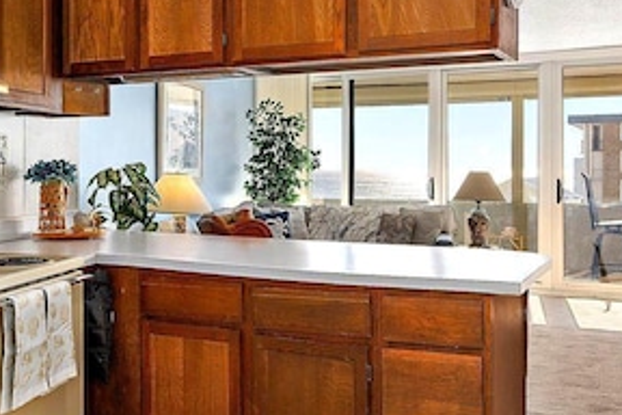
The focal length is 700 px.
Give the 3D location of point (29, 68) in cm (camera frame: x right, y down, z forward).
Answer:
(-125, -62, 314)

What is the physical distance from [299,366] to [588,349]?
3.11 m

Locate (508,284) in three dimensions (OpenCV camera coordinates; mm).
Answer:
(599, 232, 2116)

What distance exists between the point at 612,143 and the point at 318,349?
532cm

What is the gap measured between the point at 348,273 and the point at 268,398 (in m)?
0.57

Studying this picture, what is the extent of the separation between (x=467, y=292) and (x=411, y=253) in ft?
2.26

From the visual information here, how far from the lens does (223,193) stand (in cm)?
677

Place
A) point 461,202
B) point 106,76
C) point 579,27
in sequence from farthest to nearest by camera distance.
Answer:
1. point 461,202
2. point 579,27
3. point 106,76

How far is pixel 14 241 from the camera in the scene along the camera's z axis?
3.35 metres

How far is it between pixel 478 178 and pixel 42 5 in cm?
424

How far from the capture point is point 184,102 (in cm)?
578

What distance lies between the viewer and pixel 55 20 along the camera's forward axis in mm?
3364

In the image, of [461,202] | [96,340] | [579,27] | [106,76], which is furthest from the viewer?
[461,202]

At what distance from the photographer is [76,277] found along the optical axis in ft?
8.31

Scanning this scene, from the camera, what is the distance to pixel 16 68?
304cm

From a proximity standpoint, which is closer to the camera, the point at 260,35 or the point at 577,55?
the point at 260,35

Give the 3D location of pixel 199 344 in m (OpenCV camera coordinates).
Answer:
(-0.41, 0.51, 2.62)

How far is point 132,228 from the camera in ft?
13.8

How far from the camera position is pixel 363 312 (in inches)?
91.9

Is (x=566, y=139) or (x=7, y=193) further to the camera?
(x=566, y=139)

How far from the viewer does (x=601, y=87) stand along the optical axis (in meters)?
6.79

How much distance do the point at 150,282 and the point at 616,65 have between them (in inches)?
222

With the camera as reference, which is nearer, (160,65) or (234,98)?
(160,65)
